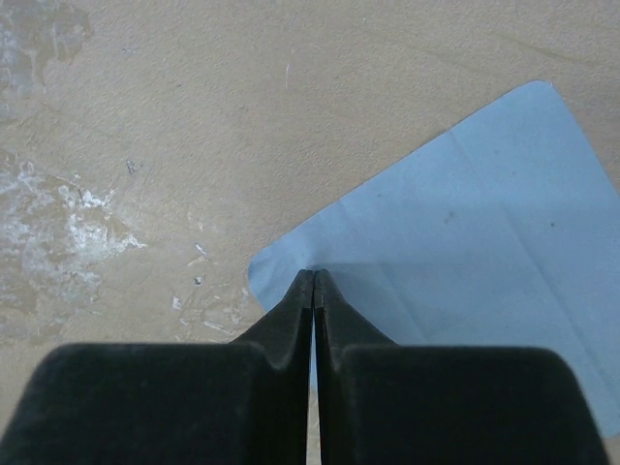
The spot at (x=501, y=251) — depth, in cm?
It's about 15cm away.
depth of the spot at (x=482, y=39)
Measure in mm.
It's about 137mm away.
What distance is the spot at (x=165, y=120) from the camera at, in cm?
About 15cm.
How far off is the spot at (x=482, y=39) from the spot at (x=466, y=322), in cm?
It comes to 11cm.
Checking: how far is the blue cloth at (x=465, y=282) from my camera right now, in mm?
The camera is 148mm from the blue cloth at (x=465, y=282).
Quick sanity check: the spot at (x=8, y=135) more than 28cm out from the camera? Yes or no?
no
